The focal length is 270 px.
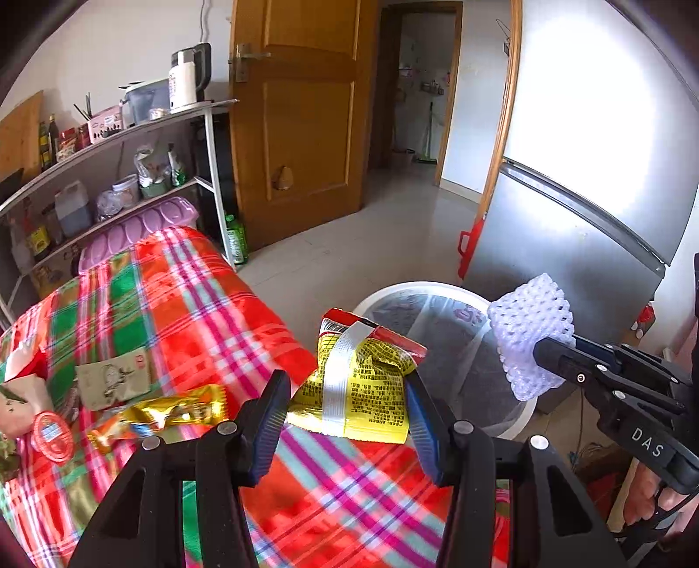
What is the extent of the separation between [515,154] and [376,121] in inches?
93.18

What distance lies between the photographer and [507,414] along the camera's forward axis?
0.839 ft

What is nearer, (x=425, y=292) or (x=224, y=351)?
(x=224, y=351)

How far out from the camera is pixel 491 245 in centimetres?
59.6

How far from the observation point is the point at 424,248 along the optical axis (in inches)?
54.57

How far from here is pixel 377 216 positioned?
161.6cm

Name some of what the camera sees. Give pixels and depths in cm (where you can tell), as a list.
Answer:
- plaid tablecloth [175,306]: 24.2 cm
- green packet [114,384]
- steel fridge [568,244]: 42.7 cm
- red-lidded cup [53,437]
- bin [420,290]: 36.4 cm
- wooden door [302,113]: 97.2 cm

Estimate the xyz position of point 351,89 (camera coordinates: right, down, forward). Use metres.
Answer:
(0.022, -1.097, 1.039)

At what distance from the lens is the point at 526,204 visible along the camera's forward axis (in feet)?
1.551

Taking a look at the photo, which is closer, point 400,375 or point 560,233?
point 400,375

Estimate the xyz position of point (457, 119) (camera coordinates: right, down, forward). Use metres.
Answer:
(0.962, -1.614, 1.769)

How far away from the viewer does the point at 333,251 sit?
1.280 meters

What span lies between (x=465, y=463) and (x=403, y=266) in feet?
4.016

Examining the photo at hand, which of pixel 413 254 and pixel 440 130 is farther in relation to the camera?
pixel 440 130

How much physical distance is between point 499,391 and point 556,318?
8.99 inches

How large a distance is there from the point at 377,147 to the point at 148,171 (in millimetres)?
2295

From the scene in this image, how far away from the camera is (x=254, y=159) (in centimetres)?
96.9

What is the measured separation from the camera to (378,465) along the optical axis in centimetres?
15.2
